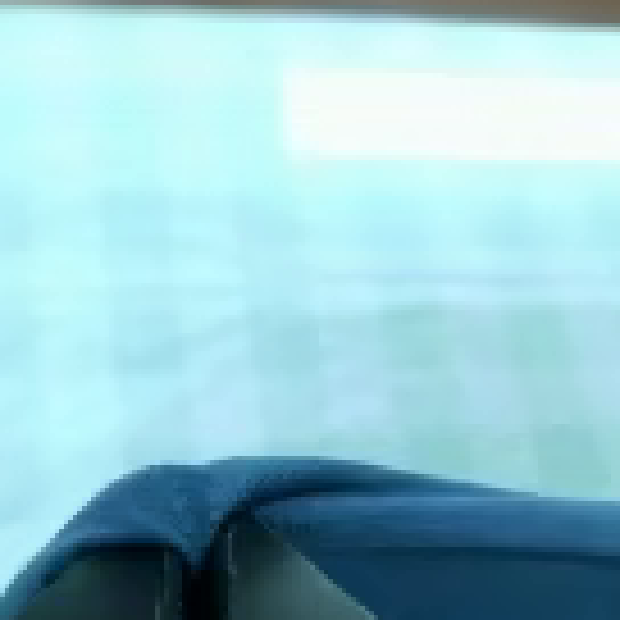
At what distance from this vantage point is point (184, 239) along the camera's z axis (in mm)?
608

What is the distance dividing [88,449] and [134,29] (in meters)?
0.264

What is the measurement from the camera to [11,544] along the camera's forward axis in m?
0.506

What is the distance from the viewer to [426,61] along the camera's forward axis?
2.339ft

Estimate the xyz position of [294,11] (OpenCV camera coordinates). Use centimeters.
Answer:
(-1.0, -18.6, 69.7)

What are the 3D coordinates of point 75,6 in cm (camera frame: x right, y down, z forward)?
(-13.9, -18.0, 64.9)

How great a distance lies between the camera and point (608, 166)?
718 mm

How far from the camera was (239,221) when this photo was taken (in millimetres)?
624

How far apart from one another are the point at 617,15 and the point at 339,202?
265 millimetres

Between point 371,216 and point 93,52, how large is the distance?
18.9 centimetres

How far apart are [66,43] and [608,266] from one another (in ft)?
1.149

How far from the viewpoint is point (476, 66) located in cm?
72.6

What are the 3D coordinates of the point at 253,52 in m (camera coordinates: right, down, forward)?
(-0.035, -0.156, 0.674)

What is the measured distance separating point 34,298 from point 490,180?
0.957ft

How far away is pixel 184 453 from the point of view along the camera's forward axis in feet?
1.814

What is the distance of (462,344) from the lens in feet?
2.065

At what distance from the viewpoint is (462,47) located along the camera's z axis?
726 millimetres

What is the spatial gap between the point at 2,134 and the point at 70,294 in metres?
0.103
